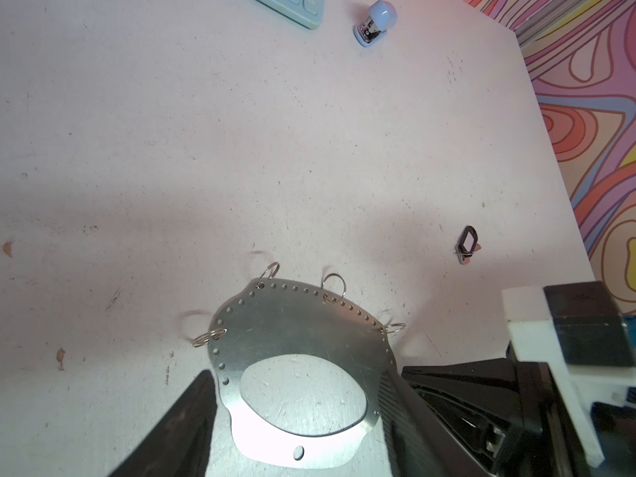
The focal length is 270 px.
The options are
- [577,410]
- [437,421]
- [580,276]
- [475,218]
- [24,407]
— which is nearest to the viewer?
[437,421]

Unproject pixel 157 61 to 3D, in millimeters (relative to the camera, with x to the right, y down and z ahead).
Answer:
(-127, -131, 198)

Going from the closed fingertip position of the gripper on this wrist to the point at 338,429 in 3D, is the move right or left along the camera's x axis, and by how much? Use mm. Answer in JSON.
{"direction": "right", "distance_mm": 23}

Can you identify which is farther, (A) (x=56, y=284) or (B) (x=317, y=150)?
(B) (x=317, y=150)

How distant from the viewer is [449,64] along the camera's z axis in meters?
0.442

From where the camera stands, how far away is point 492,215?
1.333 feet

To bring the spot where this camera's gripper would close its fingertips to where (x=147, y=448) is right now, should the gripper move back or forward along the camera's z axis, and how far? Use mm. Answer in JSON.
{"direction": "back", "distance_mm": 36}

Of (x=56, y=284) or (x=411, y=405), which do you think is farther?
(x=56, y=284)

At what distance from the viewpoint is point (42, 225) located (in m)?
0.144

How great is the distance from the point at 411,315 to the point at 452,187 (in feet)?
0.601

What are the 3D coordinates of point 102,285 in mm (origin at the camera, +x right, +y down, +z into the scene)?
(-132, 27, 154)

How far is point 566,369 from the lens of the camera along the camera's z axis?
0.147 metres

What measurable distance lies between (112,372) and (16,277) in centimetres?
7.2

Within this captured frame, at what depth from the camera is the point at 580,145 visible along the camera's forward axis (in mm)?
609

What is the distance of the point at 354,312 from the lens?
24.7 cm

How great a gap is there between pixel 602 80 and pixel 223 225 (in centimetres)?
79.7

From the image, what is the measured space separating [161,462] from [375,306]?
0.725 ft

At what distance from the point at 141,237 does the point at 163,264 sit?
2.2 cm

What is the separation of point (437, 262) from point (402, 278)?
6.2 cm

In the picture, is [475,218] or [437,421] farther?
[475,218]

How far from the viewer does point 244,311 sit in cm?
19.5

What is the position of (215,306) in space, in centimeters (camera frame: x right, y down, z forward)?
(-7.3, 4.5, 18.6)

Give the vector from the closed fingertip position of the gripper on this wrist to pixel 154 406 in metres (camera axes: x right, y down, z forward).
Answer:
(-0.092, 0.047, 0.060)

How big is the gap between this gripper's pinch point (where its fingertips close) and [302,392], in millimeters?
126

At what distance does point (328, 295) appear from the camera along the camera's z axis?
23.6 cm

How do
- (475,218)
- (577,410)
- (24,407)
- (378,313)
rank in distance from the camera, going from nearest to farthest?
(24,407)
(577,410)
(378,313)
(475,218)

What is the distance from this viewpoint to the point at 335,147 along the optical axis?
0.908 ft
